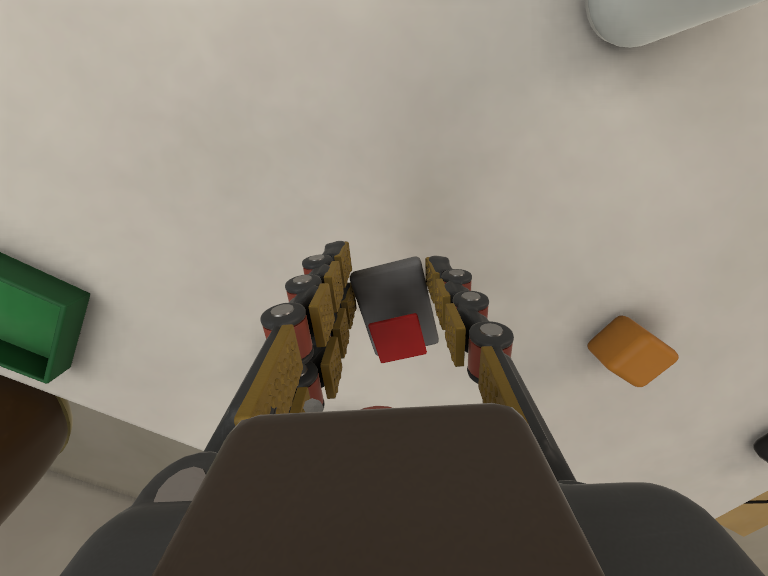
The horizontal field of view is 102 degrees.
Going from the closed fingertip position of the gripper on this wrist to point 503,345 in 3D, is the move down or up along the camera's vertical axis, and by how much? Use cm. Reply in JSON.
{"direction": "down", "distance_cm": 1.9}

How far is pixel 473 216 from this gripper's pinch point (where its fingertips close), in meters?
0.146

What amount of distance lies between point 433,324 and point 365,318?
0.139ft

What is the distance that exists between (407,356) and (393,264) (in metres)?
0.052

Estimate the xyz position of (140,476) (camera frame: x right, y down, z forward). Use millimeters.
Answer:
(-1243, 963, 1583)

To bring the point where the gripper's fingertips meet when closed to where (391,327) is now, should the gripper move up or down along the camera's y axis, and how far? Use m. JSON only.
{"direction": "down", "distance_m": 0.020}

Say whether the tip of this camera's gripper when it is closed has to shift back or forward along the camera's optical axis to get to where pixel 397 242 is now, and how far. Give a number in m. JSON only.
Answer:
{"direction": "forward", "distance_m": 0.117}

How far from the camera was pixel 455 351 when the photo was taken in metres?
0.117

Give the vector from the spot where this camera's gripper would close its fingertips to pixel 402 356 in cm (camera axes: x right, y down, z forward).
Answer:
(0.7, 3.7, -0.2)

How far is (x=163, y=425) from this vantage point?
0.385 m

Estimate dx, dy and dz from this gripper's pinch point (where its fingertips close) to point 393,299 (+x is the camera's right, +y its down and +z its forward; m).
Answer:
(0.003, 0.007, 0.015)

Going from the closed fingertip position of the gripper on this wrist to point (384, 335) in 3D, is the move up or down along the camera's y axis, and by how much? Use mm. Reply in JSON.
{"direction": "down", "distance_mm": 25}

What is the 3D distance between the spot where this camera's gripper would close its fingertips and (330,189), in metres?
0.137

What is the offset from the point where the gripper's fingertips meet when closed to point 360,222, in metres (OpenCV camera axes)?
(-0.024, -0.059, 0.109)

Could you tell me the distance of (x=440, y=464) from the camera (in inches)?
1.04

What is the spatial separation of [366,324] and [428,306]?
0.130 ft

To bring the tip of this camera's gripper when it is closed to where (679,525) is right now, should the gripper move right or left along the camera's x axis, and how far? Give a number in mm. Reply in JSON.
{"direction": "right", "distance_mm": 34}

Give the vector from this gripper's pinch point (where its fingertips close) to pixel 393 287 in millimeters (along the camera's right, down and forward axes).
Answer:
(3, 0, 12)

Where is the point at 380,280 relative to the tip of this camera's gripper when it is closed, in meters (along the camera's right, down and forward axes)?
(-0.005, -0.004, 0.010)

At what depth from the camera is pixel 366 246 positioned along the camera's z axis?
11.32 inches
